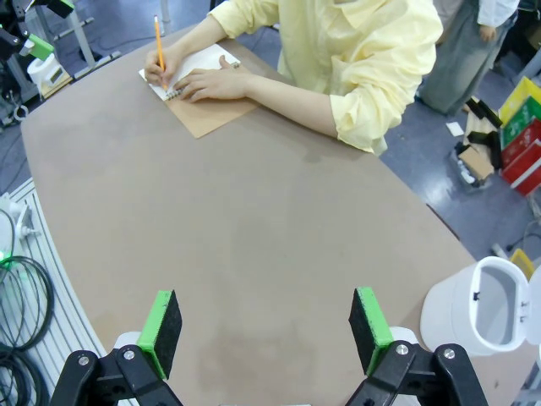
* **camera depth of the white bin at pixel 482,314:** 41.5 cm.
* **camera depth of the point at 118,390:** 7.9 cm.
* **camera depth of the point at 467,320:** 31.9 cm.
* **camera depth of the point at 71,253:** 44.9 cm.
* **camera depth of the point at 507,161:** 169.8 cm.
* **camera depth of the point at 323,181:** 54.4 cm.
